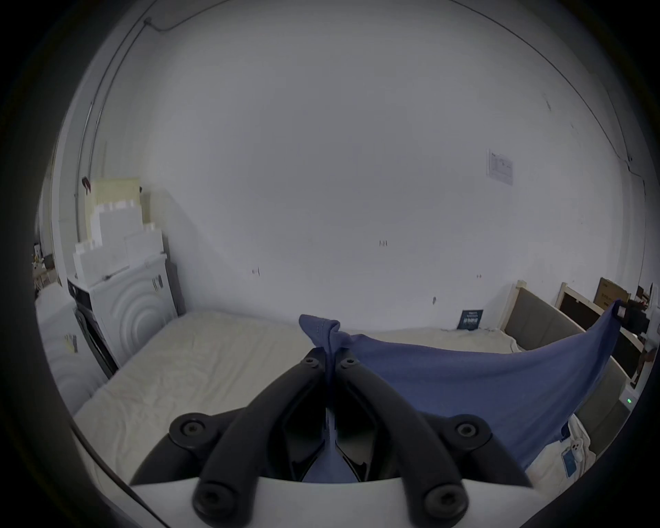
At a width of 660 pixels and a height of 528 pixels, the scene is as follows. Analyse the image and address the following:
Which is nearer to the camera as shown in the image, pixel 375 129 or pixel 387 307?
pixel 375 129

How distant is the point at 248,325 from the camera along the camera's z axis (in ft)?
3.149

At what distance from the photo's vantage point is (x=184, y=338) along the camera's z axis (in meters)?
0.745

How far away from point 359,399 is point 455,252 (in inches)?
41.76

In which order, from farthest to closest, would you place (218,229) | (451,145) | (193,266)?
(193,266), (218,229), (451,145)

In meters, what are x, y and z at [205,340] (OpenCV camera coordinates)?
(-0.604, 0.368, 0.769)

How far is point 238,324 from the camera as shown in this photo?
37.24 inches

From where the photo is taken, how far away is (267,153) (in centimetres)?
82.1

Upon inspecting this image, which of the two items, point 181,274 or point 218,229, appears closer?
point 218,229

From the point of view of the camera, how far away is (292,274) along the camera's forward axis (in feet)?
3.262

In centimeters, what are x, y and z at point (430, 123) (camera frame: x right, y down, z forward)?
(49.3, -69.6, 70.9)

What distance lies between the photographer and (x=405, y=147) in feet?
2.514

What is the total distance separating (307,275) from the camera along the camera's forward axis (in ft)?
3.249

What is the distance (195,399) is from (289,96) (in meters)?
1.362

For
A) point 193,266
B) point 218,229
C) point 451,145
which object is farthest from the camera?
point 193,266

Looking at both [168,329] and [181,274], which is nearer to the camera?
[168,329]

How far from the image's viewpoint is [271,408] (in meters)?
0.055

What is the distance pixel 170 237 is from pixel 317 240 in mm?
995

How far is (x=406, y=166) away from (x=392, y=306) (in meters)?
0.717

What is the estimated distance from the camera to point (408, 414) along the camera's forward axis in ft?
0.167

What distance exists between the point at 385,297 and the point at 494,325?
893 mm

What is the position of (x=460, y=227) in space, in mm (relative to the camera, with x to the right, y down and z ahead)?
(672, -194, 853)

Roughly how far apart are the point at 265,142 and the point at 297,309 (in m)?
0.896
